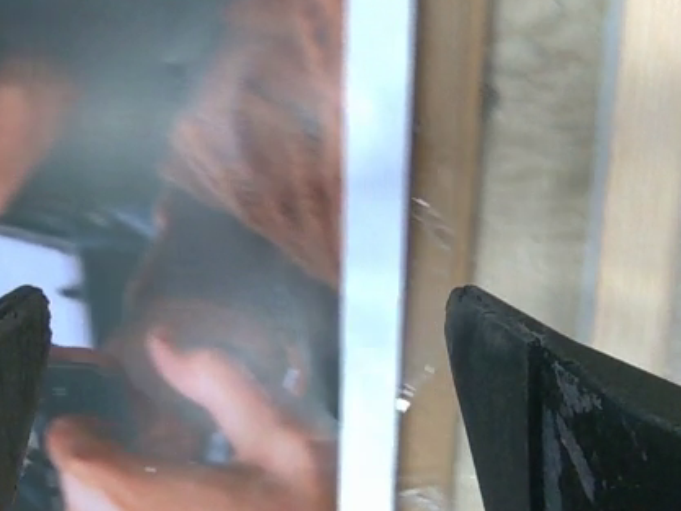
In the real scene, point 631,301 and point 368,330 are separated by 67 mm, point to point.
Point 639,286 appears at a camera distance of 190 mm.
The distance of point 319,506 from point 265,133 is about 114 mm.
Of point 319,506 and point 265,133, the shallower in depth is point 265,133.
